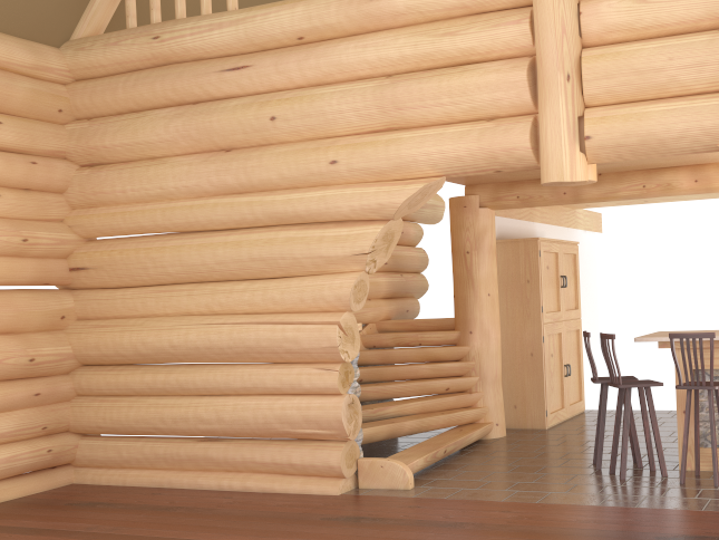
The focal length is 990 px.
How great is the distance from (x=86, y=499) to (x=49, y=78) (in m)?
4.16

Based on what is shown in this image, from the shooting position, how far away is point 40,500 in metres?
9.37

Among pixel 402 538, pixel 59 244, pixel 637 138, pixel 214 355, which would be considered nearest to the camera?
pixel 402 538

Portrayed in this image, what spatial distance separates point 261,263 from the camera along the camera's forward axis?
9292mm

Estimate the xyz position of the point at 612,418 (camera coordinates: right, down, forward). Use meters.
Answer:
(3.34, 1.97, 12.78)

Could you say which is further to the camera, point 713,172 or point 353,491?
point 713,172

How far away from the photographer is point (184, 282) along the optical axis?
9.87 metres

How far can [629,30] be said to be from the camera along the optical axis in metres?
7.71

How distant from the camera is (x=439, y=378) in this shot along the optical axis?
1159 centimetres

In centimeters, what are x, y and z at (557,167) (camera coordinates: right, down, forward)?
(157, -81, 776)

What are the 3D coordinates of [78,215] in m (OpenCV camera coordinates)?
(-2.82, -0.54, 10.29)

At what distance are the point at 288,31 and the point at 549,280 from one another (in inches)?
204

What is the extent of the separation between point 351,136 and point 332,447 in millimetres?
2787

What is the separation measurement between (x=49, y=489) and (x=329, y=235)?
3805mm

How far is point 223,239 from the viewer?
9.49 metres

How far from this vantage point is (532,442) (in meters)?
11.2

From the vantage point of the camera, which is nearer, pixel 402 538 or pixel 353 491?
pixel 402 538

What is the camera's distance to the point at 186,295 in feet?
31.9

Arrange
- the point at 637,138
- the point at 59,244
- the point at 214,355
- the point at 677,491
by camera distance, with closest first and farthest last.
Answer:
the point at 637,138
the point at 677,491
the point at 214,355
the point at 59,244

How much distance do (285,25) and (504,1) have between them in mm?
2078

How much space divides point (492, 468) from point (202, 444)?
2.83 meters

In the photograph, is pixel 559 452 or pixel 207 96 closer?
pixel 207 96

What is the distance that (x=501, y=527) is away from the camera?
7200mm
